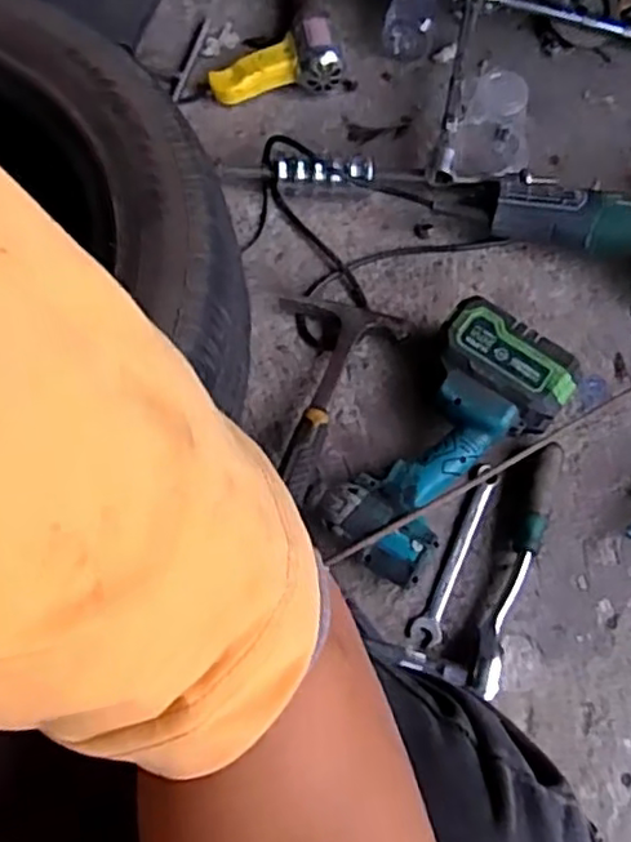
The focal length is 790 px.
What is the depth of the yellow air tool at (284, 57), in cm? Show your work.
Edge pixels: (213, 101), (332, 32)
Physical size across the view ≈ 15.4 cm
Apparent size = √((332 - 213)² + (101 - 32)²) = 138 px
Depth = focal length × physical size / apparent size = 790 × 15.4 / 138 = 88.2 cm
